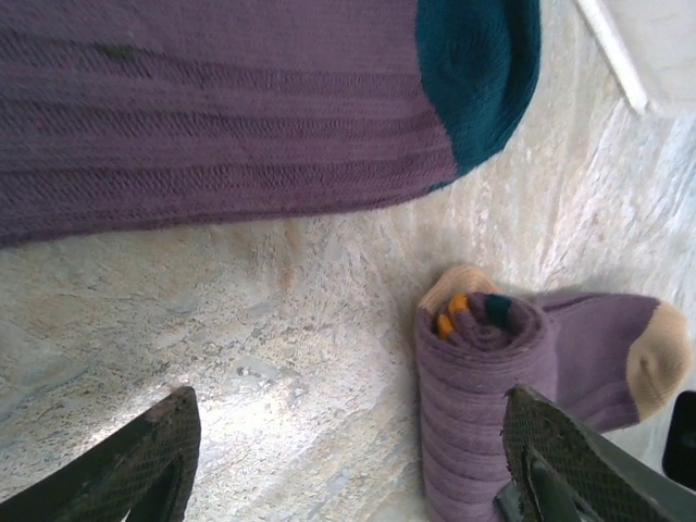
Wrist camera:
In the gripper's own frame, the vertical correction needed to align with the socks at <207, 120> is 0.058 meters up.
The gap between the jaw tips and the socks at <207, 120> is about 0.073 meters.
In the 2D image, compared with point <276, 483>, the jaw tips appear higher.
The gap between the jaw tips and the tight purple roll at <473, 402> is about 0.061 meters.
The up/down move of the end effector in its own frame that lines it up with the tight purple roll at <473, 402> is 0.032 meters down.
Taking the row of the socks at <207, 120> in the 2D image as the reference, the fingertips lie below it.
